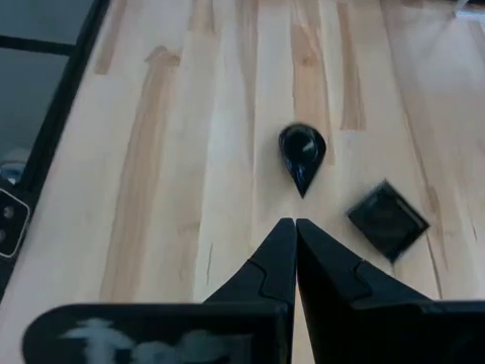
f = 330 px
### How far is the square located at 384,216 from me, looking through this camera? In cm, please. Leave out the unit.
31.7

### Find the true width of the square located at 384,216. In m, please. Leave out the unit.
0.060

